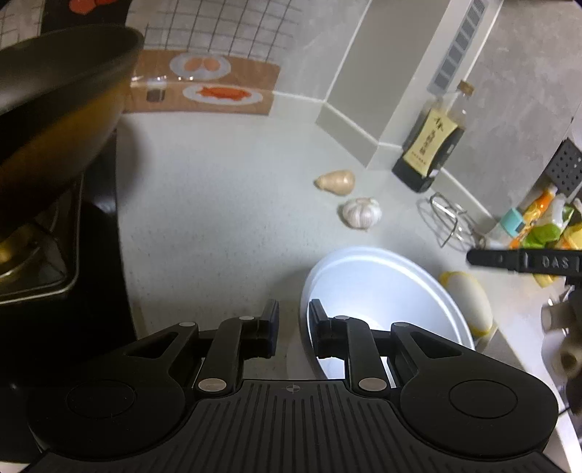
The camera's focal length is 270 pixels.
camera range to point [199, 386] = 2 inches
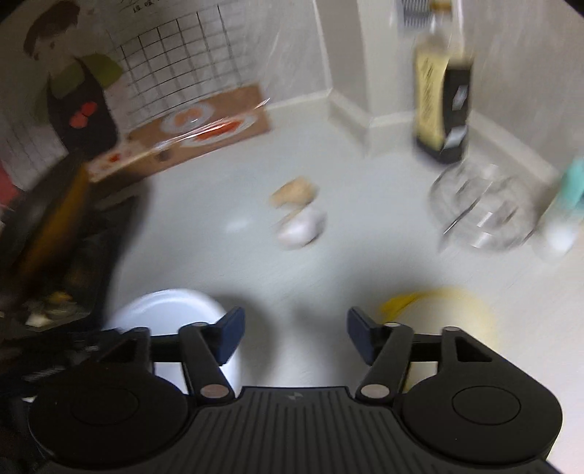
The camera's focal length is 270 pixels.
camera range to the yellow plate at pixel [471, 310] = 9 inches
